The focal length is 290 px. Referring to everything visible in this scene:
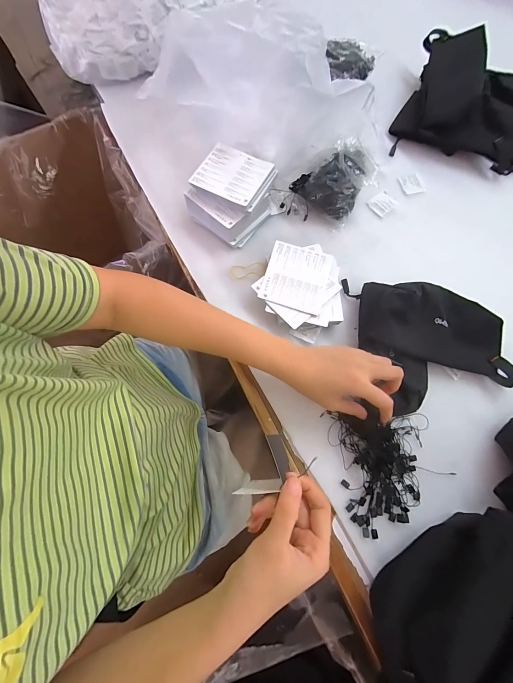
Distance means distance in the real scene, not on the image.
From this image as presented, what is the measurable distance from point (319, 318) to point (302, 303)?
0.106 ft

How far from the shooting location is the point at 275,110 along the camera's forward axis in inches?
16.55

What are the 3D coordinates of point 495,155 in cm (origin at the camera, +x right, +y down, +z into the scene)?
(42.5, -33.1, 51.8)

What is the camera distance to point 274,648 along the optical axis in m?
0.465

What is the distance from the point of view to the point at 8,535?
0.187 meters

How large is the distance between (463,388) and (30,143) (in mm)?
1144

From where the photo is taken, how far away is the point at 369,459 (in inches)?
14.63

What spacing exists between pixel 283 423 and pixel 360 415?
101 millimetres

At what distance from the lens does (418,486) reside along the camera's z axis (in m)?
0.367

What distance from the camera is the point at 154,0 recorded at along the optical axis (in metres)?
0.511

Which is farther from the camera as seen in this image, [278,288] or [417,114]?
[417,114]

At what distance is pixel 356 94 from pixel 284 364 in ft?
1.376

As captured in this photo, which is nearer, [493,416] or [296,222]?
[493,416]

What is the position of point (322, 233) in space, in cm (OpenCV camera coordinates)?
(10.9, -18.0, 48.5)

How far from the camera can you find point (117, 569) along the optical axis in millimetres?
258

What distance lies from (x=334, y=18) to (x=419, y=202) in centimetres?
71.3

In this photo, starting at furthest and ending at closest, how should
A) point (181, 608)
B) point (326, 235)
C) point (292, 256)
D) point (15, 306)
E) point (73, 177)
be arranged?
point (73, 177) → point (326, 235) → point (292, 256) → point (181, 608) → point (15, 306)

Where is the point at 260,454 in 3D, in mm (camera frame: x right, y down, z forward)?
(6, 179, 460)

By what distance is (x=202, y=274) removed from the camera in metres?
0.468

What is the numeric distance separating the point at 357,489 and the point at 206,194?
462 millimetres

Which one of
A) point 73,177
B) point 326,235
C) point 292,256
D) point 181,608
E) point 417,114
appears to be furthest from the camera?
point 73,177

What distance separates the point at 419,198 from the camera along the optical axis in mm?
512

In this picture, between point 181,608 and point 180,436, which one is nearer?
point 181,608
